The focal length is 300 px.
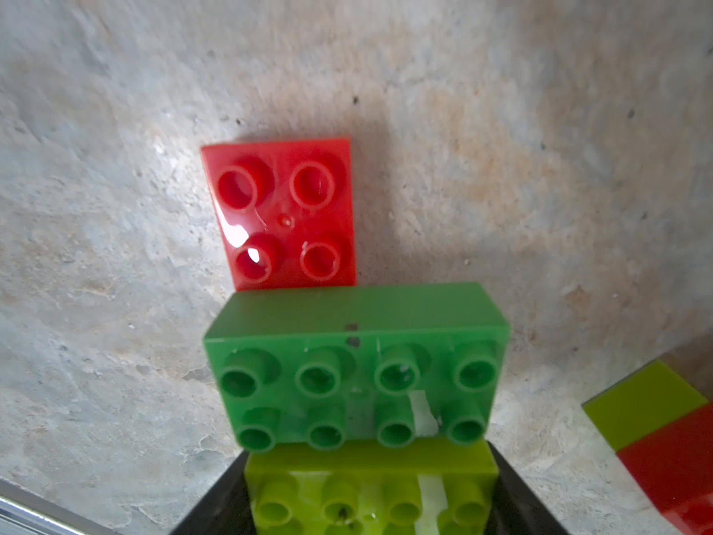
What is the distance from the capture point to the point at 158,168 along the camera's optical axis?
8.8 centimetres

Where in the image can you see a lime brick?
(368,491)

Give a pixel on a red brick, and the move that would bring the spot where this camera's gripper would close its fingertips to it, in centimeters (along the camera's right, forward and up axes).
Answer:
(282,213), offset (-2.1, -2.0, 6.7)

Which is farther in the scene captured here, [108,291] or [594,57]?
[108,291]

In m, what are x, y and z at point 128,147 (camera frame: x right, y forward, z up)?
(-0.063, 0.086, 0.031)

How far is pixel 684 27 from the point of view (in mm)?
72

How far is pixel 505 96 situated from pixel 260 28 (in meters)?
0.063

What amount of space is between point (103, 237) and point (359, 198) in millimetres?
81

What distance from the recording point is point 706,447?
0.278ft

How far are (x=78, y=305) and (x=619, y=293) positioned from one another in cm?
18.6

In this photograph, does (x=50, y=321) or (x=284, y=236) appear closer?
(x=284, y=236)

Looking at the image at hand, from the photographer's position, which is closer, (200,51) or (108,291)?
(200,51)

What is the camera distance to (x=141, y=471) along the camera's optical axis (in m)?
0.144

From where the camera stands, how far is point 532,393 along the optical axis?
11.7 cm

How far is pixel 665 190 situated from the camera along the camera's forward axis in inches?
3.40

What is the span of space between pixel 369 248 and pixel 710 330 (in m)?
0.128

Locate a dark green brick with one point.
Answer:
(356, 366)

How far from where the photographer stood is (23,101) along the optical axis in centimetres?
8.3

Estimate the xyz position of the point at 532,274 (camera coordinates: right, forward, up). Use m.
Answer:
(0.058, 0.097, -0.002)

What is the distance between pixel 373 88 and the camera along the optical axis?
0.079 meters
